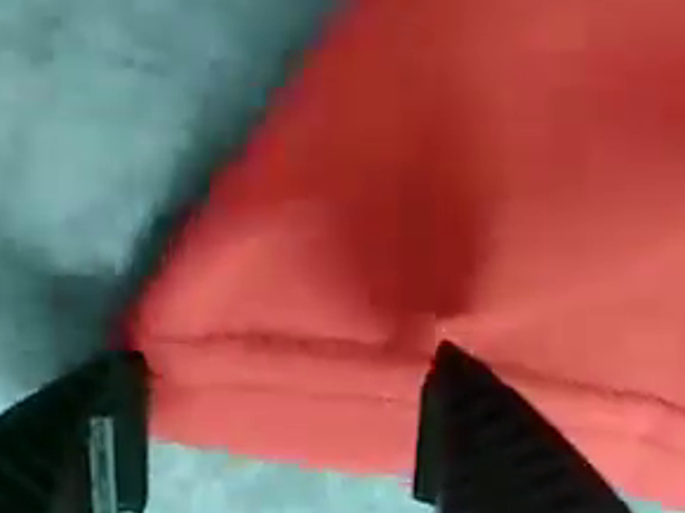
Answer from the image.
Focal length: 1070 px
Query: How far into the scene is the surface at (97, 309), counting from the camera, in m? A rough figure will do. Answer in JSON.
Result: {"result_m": 0.11}
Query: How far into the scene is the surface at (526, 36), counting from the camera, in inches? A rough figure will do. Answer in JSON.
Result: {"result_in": 4}
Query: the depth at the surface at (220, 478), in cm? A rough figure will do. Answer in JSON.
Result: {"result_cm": 14}
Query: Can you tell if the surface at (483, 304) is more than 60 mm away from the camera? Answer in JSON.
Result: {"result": true}
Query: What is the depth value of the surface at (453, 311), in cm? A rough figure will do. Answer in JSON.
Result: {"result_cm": 13}
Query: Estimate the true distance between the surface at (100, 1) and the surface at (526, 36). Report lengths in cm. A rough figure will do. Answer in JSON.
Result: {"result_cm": 4}
